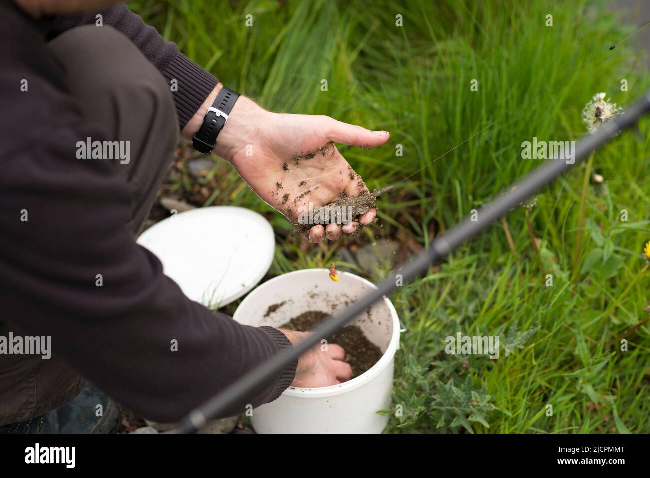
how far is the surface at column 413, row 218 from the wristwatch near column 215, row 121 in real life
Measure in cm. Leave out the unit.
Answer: 42.2
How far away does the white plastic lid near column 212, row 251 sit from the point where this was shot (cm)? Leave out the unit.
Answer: 130.0
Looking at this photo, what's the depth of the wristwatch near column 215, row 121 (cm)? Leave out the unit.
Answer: 107.0
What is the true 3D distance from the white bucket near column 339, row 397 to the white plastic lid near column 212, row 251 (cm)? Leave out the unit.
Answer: 35.5
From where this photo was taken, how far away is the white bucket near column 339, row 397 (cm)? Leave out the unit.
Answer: 103.7
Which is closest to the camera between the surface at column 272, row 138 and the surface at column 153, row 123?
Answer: surface at column 153, row 123
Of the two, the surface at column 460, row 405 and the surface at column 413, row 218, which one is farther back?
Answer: surface at column 413, row 218
